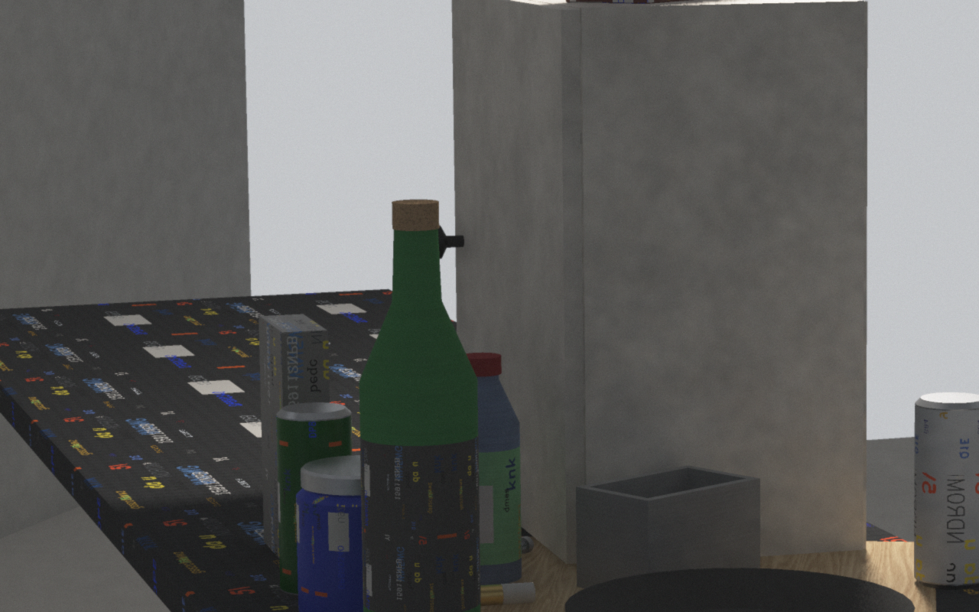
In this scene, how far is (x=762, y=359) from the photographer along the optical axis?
236.0 cm

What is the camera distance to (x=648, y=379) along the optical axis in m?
2.341

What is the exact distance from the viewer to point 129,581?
19.450 ft

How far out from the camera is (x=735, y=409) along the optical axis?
2.360 metres

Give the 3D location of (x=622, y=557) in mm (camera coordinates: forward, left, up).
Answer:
(2249, -94, -177)

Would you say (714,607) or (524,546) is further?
(524,546)

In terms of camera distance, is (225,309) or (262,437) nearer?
(262,437)

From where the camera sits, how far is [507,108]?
8.093ft

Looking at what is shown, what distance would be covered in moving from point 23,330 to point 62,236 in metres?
2.946

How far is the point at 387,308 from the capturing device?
3.737 meters

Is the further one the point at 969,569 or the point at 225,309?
the point at 225,309

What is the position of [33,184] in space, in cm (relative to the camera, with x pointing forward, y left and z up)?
(640.1, 91.3, 24.3)

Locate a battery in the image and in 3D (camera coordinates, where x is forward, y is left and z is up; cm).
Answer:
[507, 594], at (223.0, -1.3, -20.1)

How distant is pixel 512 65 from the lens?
2.446 metres

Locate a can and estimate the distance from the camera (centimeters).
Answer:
(947, 490), 225.0 centimeters

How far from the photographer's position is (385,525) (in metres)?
2.033

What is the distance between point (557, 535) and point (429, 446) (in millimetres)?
371

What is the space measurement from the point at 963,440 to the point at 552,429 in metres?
0.313

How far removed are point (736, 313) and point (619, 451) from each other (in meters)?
0.133
